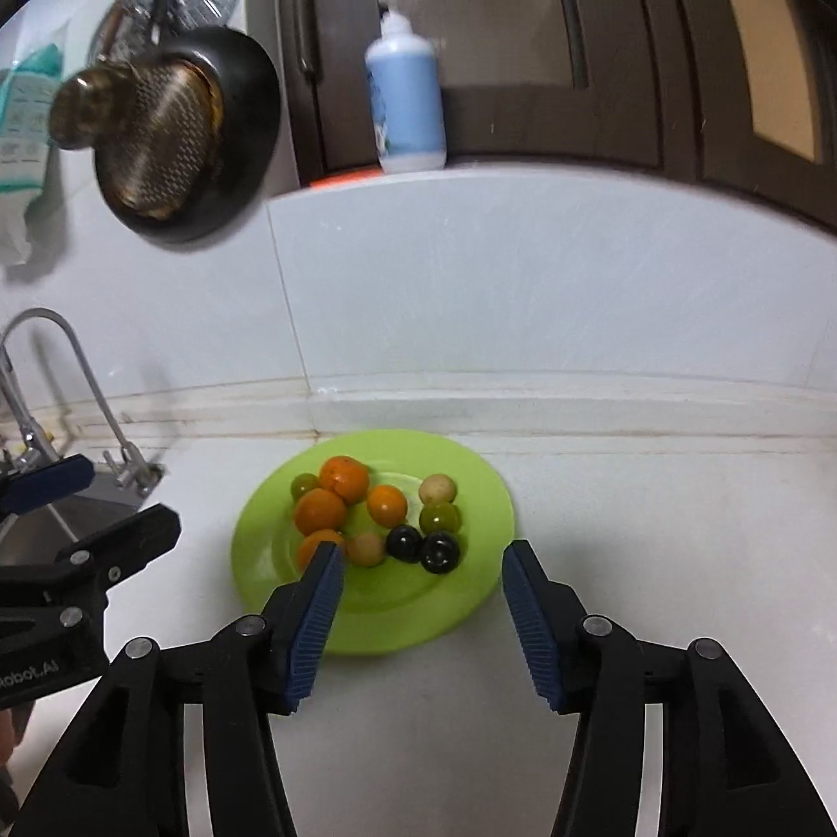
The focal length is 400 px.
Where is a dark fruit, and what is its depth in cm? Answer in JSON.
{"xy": [440, 550], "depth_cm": 25.5}
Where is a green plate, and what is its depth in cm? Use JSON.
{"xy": [393, 606], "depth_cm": 24.5}
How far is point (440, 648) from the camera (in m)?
0.23
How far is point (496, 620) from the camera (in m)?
0.24
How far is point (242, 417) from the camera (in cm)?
42.1
